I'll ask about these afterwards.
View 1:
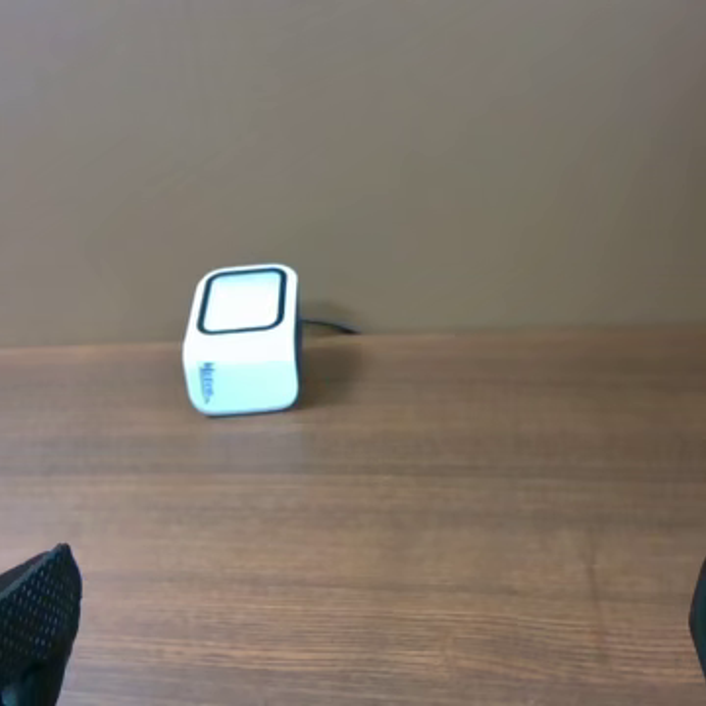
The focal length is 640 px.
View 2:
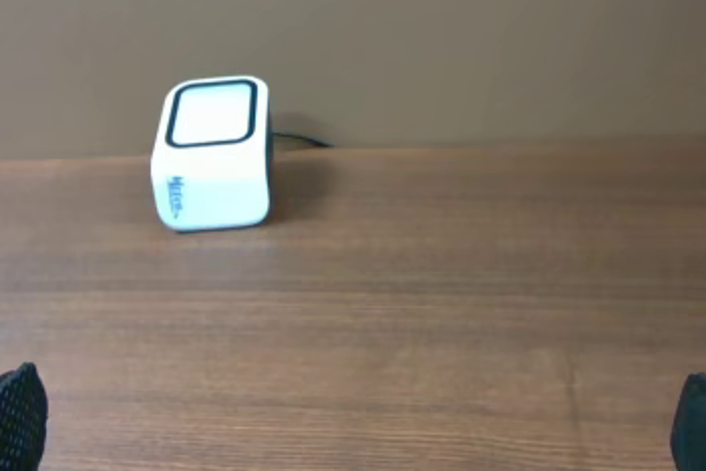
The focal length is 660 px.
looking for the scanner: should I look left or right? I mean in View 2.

left

